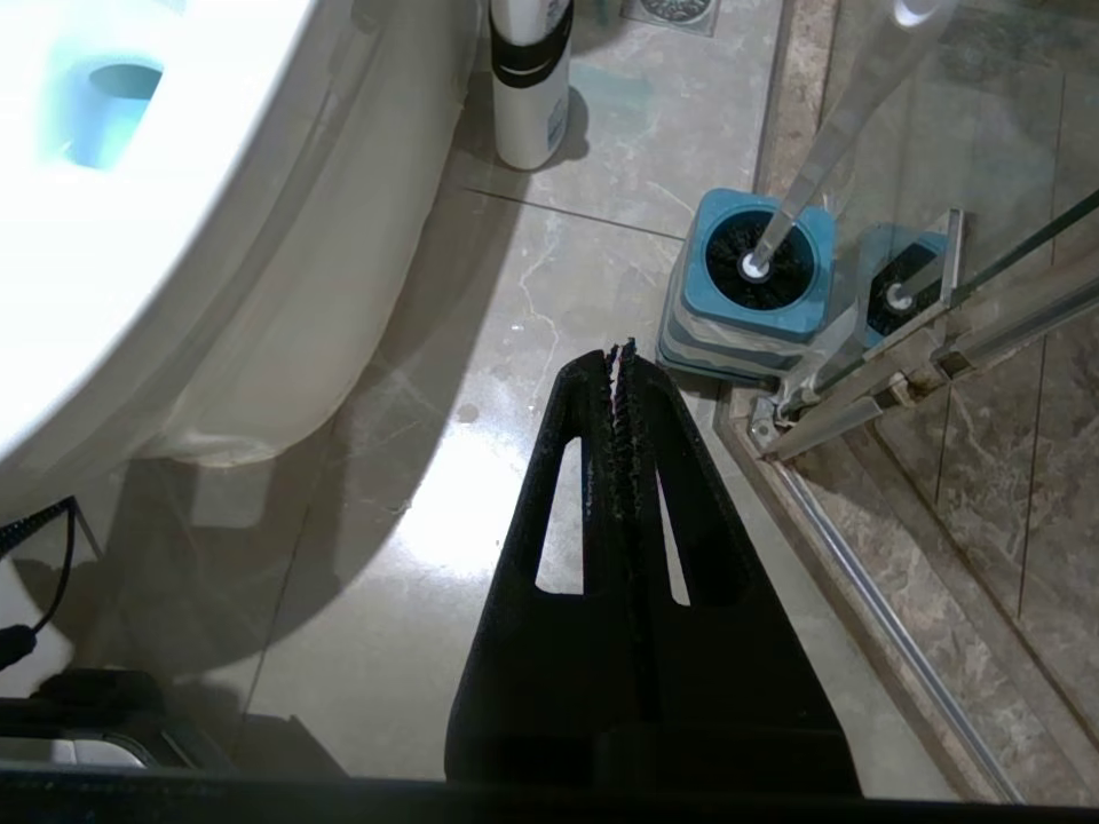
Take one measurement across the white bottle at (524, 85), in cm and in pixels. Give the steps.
Actual size ≈ 6.8 cm
Edge pixels: (491, 85), (569, 85)
Size in pixels = 569 - 491 = 78 px
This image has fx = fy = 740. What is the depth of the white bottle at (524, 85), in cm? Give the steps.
Depth = focal length * actual size / size in pixels = 740 * 6.8 / 78 = 64.5 cm
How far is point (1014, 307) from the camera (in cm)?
29.6
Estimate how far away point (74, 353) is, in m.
0.27
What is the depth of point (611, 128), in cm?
73.5
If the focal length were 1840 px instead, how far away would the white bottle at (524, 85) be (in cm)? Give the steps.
Depth = focal length * actual size / size in pixels = 1840 * 6.8 / 78 = 160.4 cm
